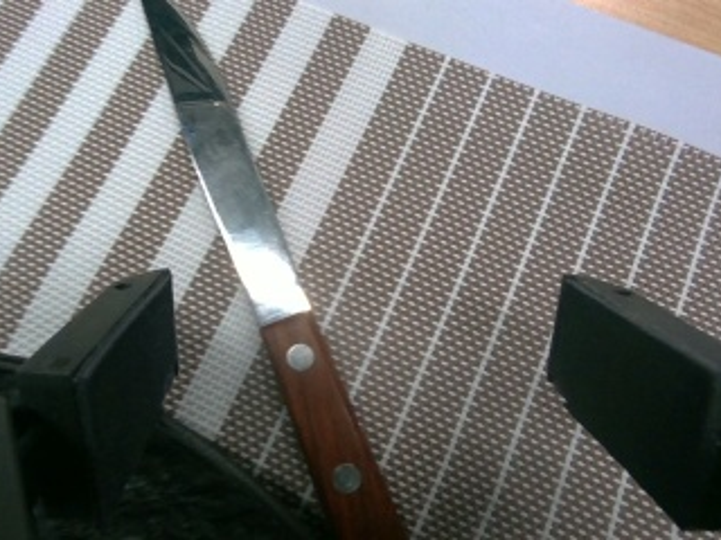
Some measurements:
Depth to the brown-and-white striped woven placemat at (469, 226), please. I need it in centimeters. 13 centimeters
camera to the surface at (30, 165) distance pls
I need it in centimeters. 12 centimeters
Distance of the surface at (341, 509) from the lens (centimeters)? 10 centimeters
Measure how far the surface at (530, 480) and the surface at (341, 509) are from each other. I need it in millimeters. 44 millimeters
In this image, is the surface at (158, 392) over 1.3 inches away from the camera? Yes
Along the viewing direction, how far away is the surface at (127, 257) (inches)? 5 inches
